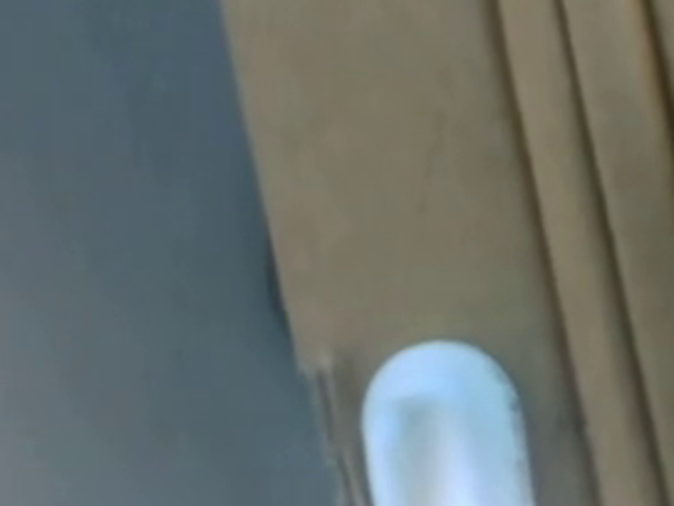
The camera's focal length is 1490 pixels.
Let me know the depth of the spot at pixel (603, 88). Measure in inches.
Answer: 4.9
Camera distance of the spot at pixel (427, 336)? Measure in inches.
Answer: 5.3
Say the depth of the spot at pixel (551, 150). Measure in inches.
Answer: 5.0
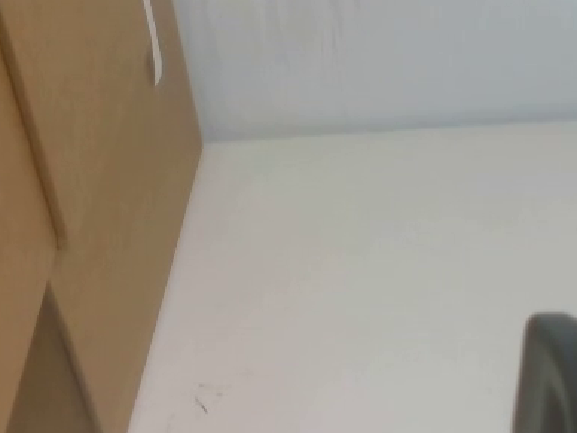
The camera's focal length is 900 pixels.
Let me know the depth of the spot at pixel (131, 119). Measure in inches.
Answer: 21.2
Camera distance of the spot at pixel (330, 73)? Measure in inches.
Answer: 28.1
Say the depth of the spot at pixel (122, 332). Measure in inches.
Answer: 19.7
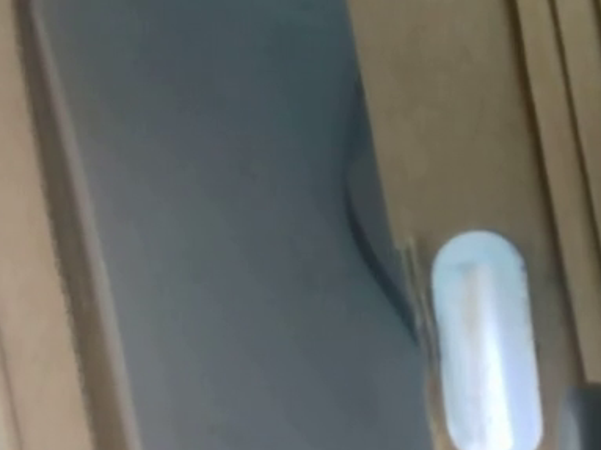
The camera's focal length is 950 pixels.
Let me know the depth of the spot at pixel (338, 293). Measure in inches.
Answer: 6.7
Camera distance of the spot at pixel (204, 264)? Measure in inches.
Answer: 7.3
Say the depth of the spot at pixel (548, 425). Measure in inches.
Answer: 5.7
